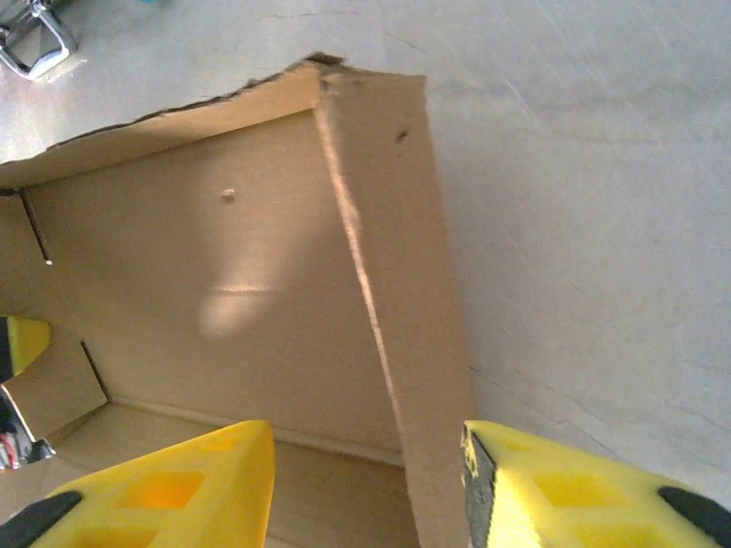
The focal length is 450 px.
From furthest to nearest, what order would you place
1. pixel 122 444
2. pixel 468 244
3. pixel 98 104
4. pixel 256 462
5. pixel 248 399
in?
1. pixel 98 104
2. pixel 122 444
3. pixel 248 399
4. pixel 468 244
5. pixel 256 462

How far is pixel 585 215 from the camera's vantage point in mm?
159

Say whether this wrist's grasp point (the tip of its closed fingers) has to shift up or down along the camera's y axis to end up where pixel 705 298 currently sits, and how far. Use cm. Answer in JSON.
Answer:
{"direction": "up", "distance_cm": 2.8}

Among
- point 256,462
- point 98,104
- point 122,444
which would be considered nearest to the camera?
point 256,462

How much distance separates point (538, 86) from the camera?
16.5cm

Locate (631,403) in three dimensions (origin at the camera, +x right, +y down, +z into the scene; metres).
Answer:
(0.094, 0.044, 0.155)

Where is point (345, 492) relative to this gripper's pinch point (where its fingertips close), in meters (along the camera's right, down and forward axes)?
(-0.008, 0.061, 0.105)

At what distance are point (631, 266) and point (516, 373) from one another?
2.26 inches

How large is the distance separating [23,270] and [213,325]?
147mm

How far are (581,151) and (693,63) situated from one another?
0.04 m

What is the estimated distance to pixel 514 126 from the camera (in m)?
0.17

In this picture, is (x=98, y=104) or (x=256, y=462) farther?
(x=98, y=104)

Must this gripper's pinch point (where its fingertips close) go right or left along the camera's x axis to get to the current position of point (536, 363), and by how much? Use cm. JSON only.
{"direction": "right", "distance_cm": 6.6}

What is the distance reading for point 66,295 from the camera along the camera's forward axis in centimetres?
30.2

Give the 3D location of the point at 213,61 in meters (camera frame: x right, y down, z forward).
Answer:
(-0.089, -0.131, 0.271)

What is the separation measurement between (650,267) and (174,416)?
269 mm

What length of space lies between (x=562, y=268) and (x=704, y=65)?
2.96 inches

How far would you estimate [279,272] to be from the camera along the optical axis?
20.2 cm

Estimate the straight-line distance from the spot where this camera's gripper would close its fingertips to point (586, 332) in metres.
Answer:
0.11

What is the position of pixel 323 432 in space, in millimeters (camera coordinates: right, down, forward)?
(-18, 76, 219)

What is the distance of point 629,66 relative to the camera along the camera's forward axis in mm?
149

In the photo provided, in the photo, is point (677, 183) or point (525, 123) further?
point (525, 123)

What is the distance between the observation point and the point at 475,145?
0.18m

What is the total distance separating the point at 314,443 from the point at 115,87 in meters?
0.30

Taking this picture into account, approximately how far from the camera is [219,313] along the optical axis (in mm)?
233

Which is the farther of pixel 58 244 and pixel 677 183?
pixel 58 244

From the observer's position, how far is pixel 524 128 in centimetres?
16.9
